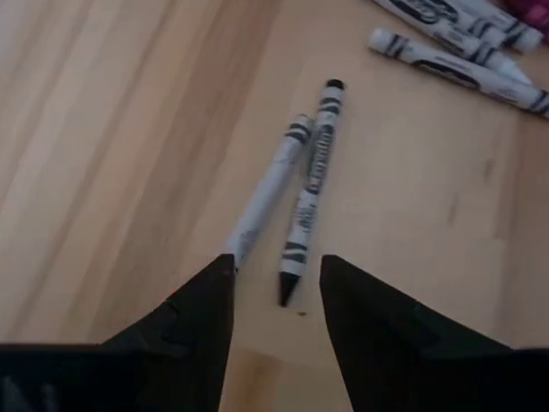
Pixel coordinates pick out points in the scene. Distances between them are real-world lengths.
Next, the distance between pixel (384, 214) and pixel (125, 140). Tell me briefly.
~4.3 inches
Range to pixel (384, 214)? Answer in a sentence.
I'd say 5.7 inches.
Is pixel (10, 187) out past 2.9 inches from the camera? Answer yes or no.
yes
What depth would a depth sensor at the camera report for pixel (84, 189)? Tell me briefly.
Somewhere near 5.7 inches.
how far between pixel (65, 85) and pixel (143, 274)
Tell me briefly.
Roughly 3.7 inches in a straight line.
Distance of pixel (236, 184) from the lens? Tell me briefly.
Roughly 5.8 inches.
